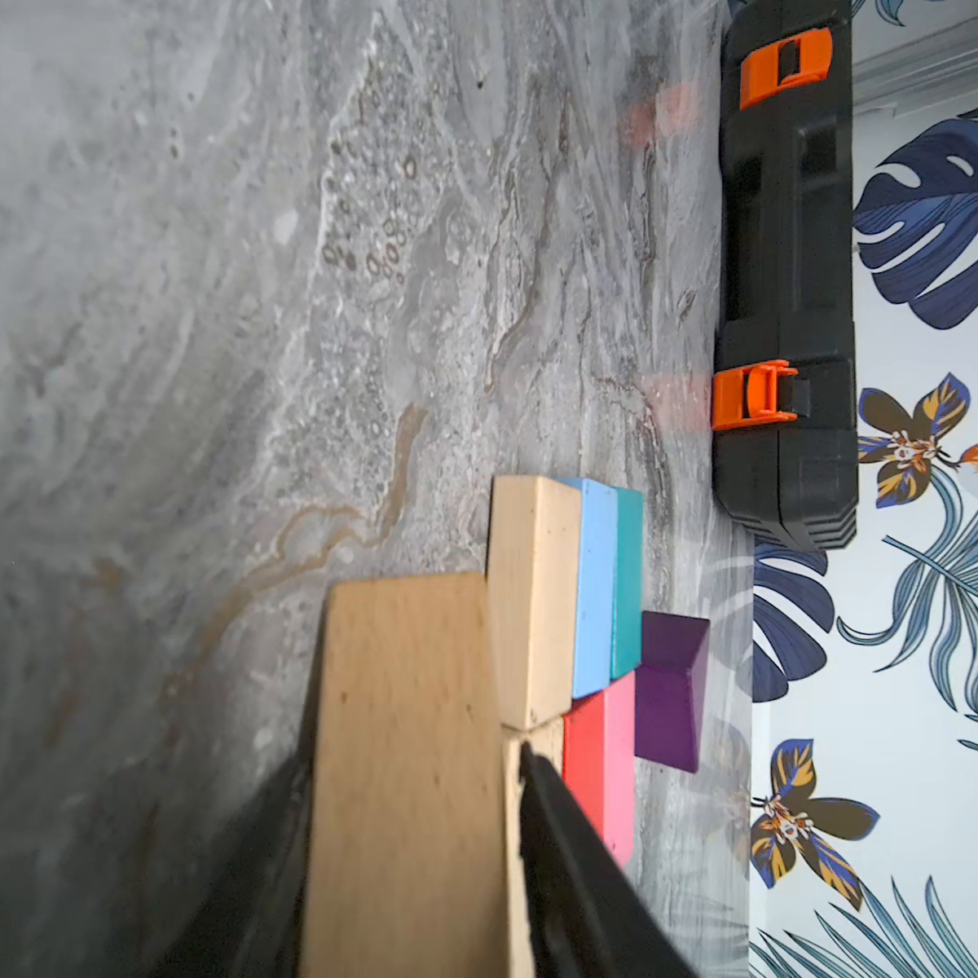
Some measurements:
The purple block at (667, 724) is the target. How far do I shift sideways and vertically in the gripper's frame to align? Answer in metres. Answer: right 0.094 m / down 0.087 m
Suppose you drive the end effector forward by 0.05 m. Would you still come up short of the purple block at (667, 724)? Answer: yes
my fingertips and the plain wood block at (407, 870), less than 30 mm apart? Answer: yes
